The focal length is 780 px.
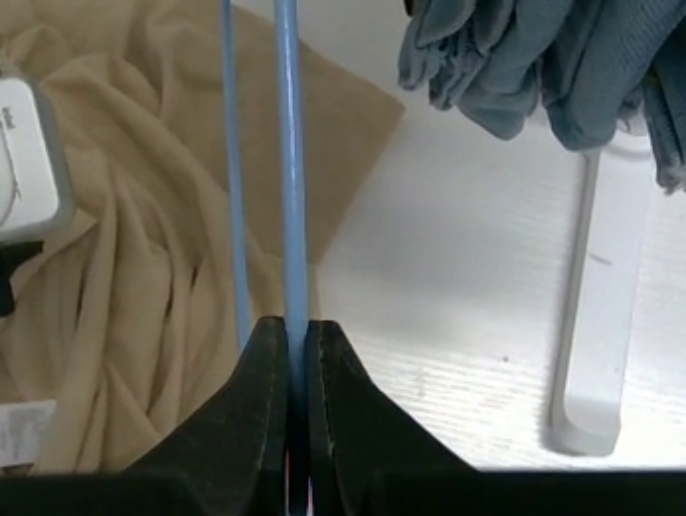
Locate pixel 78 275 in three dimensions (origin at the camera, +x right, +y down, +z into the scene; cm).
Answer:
(-13.3, 0.9, 38.4)

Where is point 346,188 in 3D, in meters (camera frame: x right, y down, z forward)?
(0.002, -0.039, 0.438)

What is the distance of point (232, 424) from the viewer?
3.64 inches

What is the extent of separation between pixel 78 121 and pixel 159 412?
16.3 centimetres

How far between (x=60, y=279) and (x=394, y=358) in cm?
17.7

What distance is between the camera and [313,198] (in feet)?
1.431

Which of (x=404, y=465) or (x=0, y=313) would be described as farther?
(x=0, y=313)

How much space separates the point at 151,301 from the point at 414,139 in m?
0.174

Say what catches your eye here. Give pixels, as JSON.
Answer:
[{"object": "hanger", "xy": [281, 32]}]

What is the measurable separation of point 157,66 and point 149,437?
0.213 meters

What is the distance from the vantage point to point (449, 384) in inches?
16.32

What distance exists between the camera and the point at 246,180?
439 mm

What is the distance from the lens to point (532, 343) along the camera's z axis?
1.373ft

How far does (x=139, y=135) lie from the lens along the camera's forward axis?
415mm

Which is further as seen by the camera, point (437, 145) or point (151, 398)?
point (437, 145)

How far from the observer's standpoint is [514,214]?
436mm

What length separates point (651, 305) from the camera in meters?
0.421

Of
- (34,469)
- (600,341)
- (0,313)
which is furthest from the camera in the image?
(600,341)
